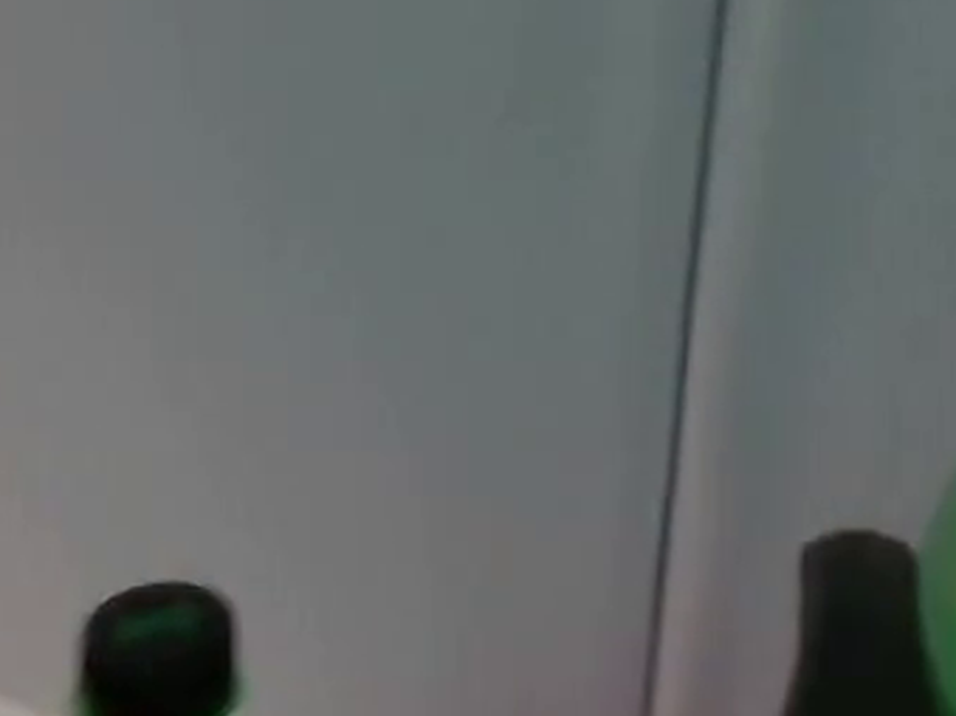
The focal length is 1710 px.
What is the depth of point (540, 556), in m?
0.550
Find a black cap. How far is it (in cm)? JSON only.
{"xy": [156, 672], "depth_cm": 32.0}
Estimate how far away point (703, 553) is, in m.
0.522
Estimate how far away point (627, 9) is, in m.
0.475
